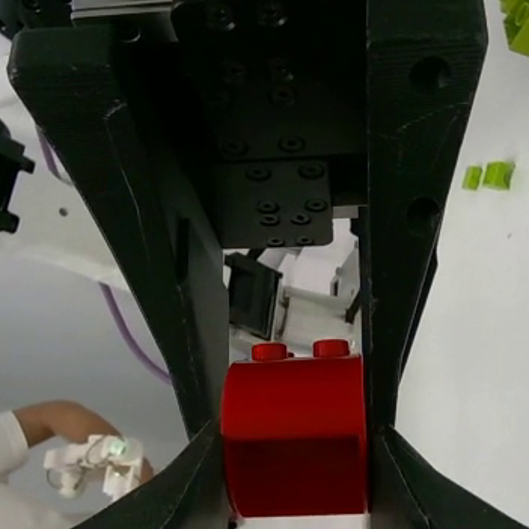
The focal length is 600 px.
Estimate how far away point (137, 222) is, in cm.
13.6
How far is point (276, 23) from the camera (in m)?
0.114
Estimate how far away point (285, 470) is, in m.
0.132
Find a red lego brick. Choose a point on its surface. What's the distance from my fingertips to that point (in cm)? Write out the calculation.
Where the fingertips would meet: pixel (299, 432), depth ≈ 14.9 cm
Red lego brick: pixel (294, 415), depth ≈ 13.1 cm
Forward = object depth − fingertip depth = 13.1 − 14.9 = -1.8 cm
Right of the fingertips ≈ -0.1 cm
Down from the fingertips ≈ -0.6 cm
Total distance = √(forward² + right² + down²) = √((-1.8)² + (-0.1)² + (-0.6)²) = 1.9 cm
